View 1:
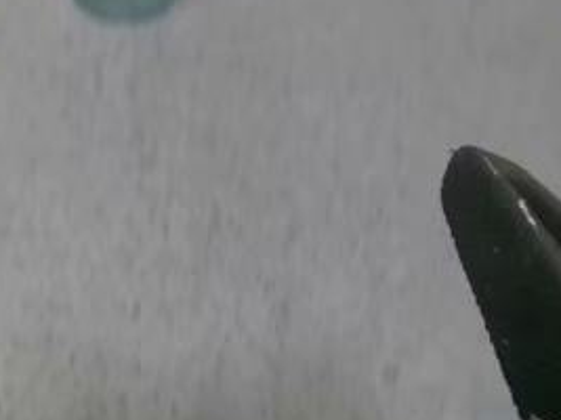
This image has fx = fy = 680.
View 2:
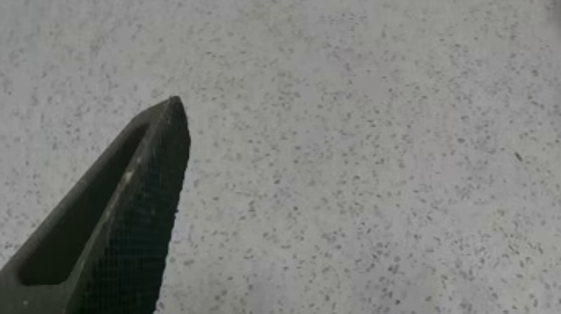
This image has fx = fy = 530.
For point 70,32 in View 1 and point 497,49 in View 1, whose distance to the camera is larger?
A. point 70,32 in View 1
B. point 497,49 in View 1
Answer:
B. point 497,49 in View 1
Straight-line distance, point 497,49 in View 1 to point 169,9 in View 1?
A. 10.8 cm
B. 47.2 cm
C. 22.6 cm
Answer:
C. 22.6 cm
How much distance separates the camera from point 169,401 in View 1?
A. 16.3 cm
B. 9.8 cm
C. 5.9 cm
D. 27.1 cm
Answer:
D. 27.1 cm
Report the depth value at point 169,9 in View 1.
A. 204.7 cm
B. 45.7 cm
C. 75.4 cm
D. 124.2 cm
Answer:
B. 45.7 cm
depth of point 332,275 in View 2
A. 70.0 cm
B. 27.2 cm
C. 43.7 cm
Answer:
B. 27.2 cm
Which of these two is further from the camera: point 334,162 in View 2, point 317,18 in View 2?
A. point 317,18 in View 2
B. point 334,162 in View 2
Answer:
A. point 317,18 in View 2
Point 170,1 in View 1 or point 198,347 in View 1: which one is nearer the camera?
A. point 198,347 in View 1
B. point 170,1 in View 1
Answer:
A. point 198,347 in View 1
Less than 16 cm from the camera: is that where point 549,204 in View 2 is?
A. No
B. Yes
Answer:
A. No
